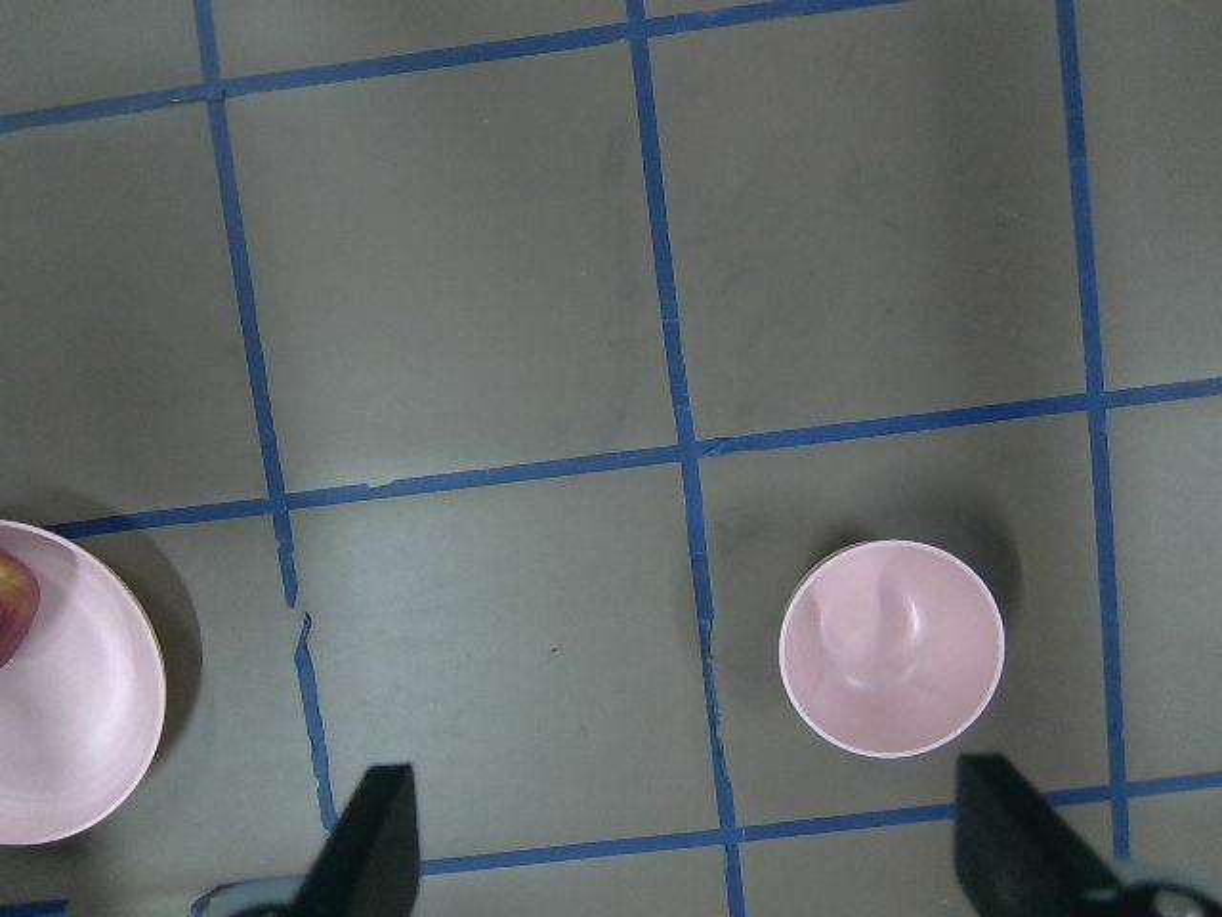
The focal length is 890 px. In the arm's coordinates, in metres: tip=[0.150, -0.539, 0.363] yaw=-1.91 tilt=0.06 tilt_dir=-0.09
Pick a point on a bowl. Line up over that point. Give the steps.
Bowl: at (892, 639)
Where the gripper would land: (651, 531)
Error right in the image ~ 0.142 m
Error up in the image ~ -0.066 m
Image right, in the arm's axes = (cos(yaw), sin(yaw)) = (cos(-1.91), sin(-1.91)) = (-0.333, -0.943)
Image up, in the arm's axes = (-sin(yaw), cos(yaw)) = (0.943, -0.333)
Move = error right * image right + error up * image up = 0.142 * (-0.333, -0.943) + (-0.066) * (0.943, -0.333) = (-0.110, -0.112) m
Goal = tip + move = (0.150, -0.539) + (-0.110, -0.112) = (0.040, -0.651) m
Length of the move = sqrt((-0.110)**2 + (-0.112)**2) = 0.157 m
Lined up already (within 0.02 m)? 0.157 >= 0.02, so no
